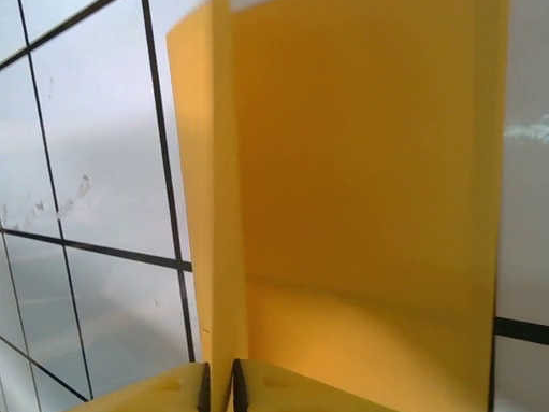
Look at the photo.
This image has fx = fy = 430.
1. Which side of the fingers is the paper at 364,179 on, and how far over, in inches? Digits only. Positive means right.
+1.3
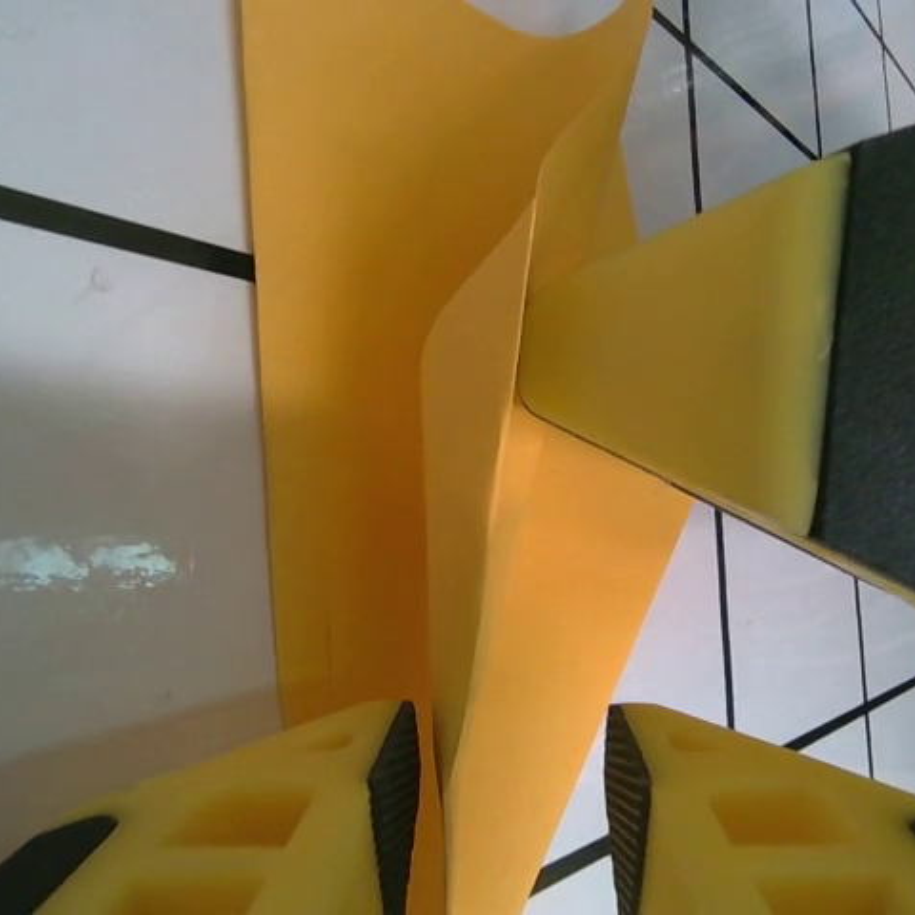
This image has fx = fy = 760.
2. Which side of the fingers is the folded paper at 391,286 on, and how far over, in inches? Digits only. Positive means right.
-0.8
